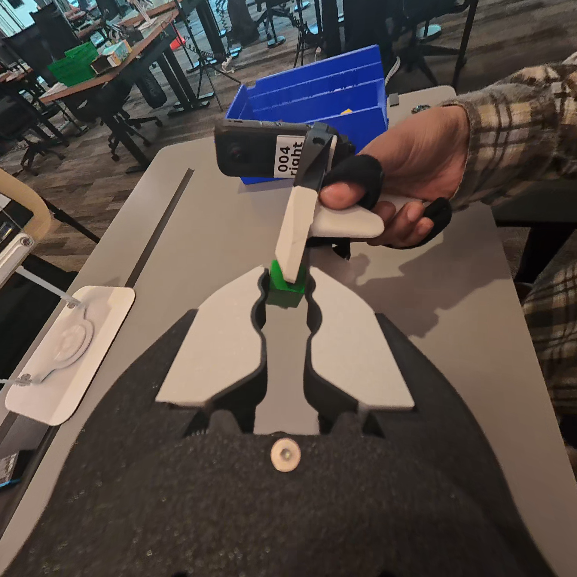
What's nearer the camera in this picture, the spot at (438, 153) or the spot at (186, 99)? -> the spot at (438, 153)
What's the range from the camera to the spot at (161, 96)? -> ~267.0 centimetres
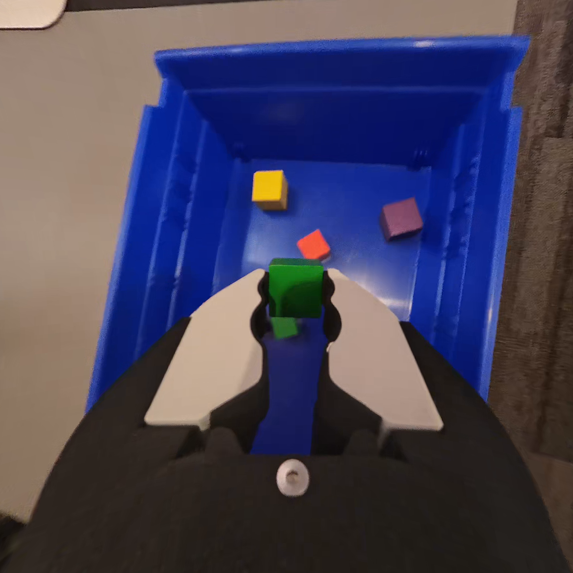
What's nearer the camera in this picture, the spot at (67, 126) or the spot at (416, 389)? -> the spot at (416, 389)
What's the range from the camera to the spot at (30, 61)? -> ~34.8 centimetres
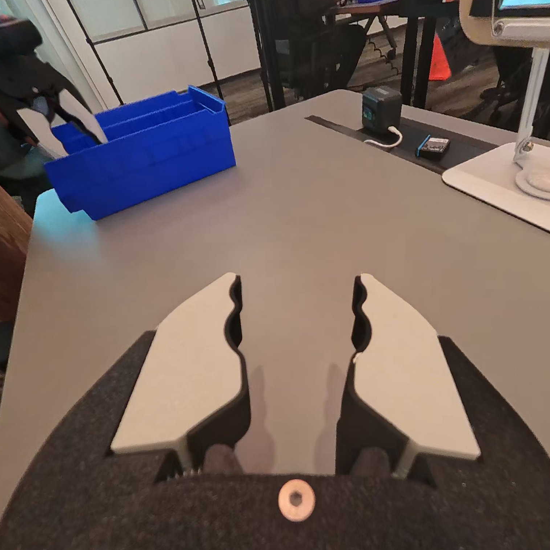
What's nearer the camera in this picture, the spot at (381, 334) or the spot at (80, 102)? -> the spot at (381, 334)
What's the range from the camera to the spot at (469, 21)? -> ~33.8 centimetres
